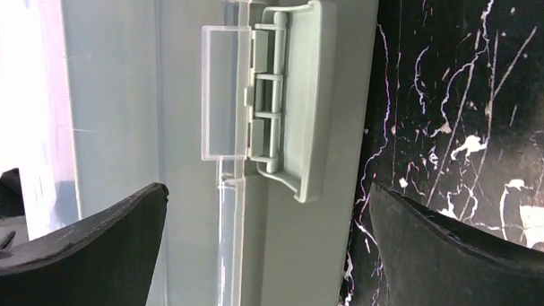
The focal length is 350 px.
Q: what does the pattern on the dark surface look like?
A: It's black with irregular white, marble-like veins and blotches.
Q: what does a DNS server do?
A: Translates domain names into IP addresses.
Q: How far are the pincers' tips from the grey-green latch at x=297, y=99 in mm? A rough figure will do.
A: approximately 52 mm
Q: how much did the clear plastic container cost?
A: Can't tell from the photo.
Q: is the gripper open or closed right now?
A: It's open, with a wide gap between the two fingers.
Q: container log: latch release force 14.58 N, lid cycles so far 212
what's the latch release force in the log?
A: 14.58 N
